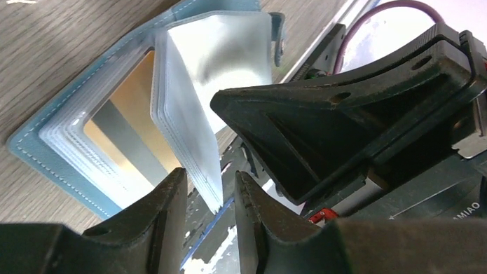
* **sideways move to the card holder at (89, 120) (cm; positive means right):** -5.3
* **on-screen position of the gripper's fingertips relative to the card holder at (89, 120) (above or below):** below
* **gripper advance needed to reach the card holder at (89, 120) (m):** 0.009
